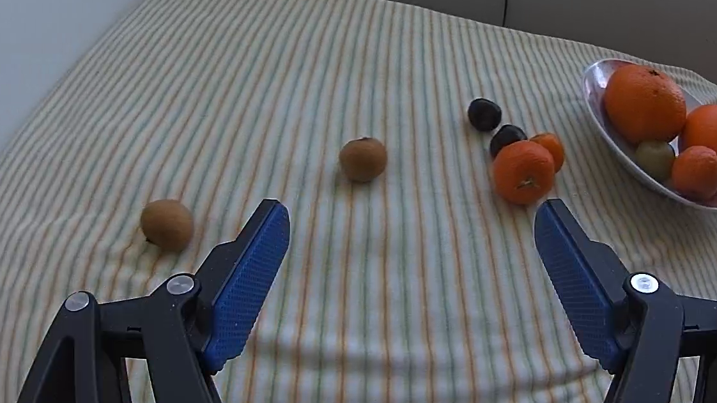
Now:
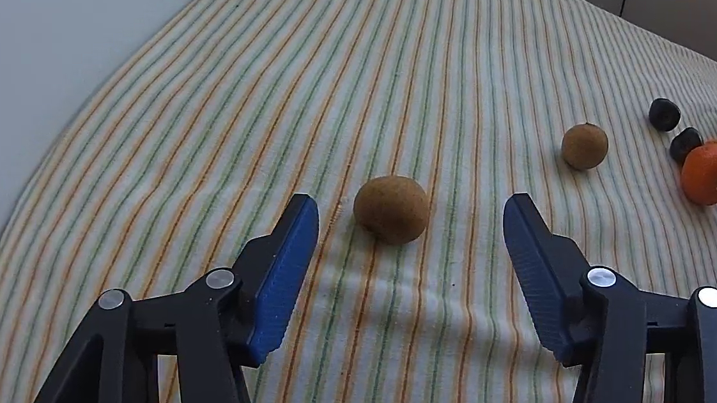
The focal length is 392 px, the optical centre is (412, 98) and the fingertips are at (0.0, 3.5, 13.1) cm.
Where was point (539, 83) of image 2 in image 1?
[340, 104]
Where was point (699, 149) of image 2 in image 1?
[509, 147]
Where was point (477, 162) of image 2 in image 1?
[252, 185]
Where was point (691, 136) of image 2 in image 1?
[507, 134]
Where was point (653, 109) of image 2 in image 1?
[470, 111]
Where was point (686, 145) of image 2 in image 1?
[499, 144]
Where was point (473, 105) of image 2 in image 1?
[261, 135]
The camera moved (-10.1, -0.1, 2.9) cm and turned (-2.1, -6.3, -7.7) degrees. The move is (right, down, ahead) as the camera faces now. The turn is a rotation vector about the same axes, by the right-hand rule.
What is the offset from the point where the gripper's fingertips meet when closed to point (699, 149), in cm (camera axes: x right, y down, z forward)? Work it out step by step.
In image 1: (509, 147)
Lens distortion: too large to triangulate
Depth by eye ≈ 19.3 cm
Right of the camera ≈ 17.7 cm
Down from the camera ≈ 3.2 cm
Offset = (right, down, depth) - fingertips = (17.7, 3.2, 19.3) - (0.0, 3.5, 13.1) = (17.7, -0.3, 6.2) cm
Between the fingers? no
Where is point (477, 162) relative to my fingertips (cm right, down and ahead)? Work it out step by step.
In image 1: (252, 185)
Lens distortion: too large to triangulate
Depth by eye ≈ 18.1 cm
Right of the camera = (x - centre x) · depth / focal length = (477 - 412) · 18.1 / 392 = 3.0 cm
Down from the camera = (y - centre y) · depth / focal length = (162 - 98) · 18.1 / 392 = 3.0 cm
Offset = (right, down, depth) - fingertips = (3.0, 3.0, 18.1) - (0.0, 3.5, 13.1) = (3.0, -0.5, 5.0) cm
Between the fingers? no
